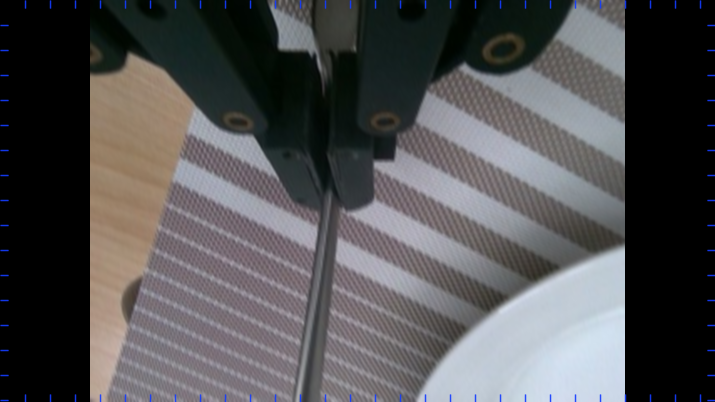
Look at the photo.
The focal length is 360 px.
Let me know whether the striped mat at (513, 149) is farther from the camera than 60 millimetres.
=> yes
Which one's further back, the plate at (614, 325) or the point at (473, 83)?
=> plate at (614, 325)
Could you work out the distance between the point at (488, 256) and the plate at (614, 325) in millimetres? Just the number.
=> 61
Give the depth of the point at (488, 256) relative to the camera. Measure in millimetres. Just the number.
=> 148
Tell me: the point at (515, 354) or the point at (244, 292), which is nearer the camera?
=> point at (515, 354)
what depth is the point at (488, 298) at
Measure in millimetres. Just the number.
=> 156
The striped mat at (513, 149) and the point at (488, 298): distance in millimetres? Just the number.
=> 66
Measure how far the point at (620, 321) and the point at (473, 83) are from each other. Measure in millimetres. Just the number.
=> 116
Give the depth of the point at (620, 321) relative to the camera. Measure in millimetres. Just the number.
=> 147
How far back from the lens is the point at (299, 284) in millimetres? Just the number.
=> 165
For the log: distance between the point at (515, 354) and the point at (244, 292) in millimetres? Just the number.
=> 118
